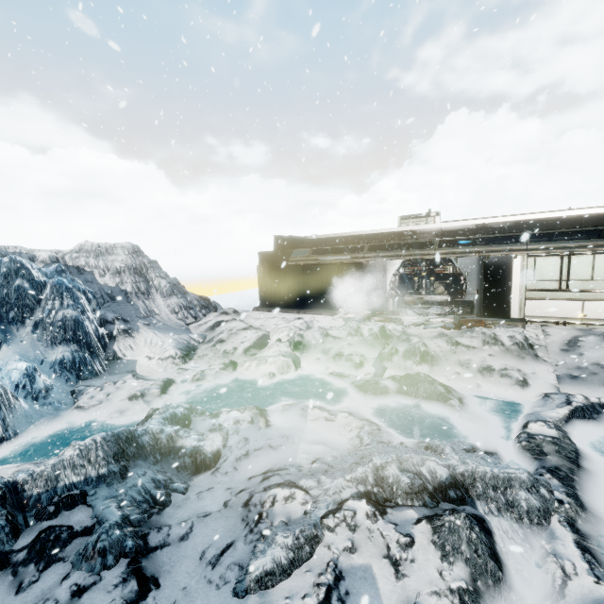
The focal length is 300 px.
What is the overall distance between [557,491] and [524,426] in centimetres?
220

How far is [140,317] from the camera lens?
15609 millimetres

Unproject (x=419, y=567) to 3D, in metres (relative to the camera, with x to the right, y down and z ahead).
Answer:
(1.51, 3.42, 3.89)

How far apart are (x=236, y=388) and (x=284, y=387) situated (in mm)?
1699

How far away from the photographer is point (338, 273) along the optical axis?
55.5 feet

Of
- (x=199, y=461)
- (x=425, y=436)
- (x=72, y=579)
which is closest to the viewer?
(x=72, y=579)

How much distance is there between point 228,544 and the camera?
4.46 m

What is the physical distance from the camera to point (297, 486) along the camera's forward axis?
5316 millimetres

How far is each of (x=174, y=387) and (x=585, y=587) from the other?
1044 cm

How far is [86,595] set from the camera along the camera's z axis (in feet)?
12.0

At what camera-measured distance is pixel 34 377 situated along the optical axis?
973 centimetres

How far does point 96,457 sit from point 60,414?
5.05 m

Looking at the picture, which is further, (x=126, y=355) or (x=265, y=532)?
(x=126, y=355)

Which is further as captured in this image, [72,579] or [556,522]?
[556,522]

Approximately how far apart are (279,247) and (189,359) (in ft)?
36.1

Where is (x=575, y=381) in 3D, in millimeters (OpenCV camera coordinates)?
(7944, 2319, 8781)

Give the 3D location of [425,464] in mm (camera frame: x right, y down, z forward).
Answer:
(2267, 2996, 5559)

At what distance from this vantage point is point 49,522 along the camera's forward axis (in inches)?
177

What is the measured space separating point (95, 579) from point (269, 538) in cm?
221

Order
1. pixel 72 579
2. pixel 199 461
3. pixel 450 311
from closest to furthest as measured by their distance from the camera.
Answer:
pixel 72 579
pixel 199 461
pixel 450 311

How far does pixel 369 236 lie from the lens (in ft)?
60.2

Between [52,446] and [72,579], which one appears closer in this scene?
[72,579]

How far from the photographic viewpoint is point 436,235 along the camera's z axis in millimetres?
16078
